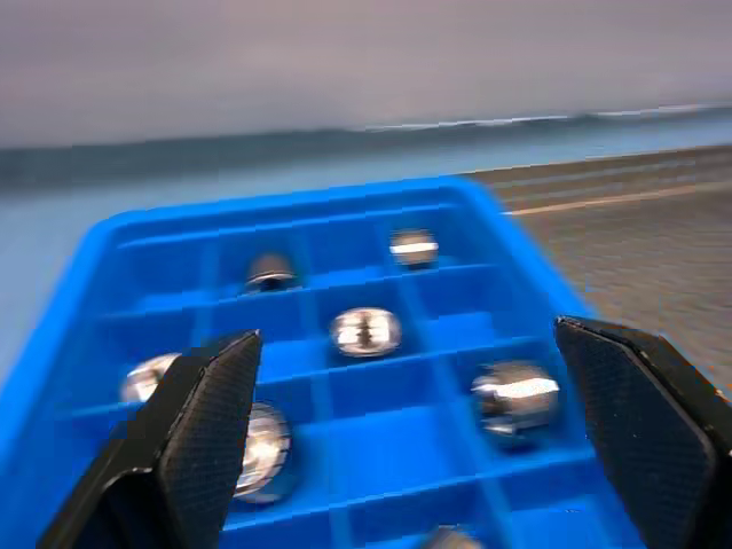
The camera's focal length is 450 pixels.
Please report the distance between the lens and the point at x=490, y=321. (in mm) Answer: 245 millimeters
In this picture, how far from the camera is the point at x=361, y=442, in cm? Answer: 19.6 centimeters
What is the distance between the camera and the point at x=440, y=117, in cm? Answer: 48.6 centimeters
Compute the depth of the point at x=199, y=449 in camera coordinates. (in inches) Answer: 2.8 inches
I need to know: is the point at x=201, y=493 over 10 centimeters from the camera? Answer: nope
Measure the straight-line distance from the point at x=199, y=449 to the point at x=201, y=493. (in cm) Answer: 0.7 centimeters
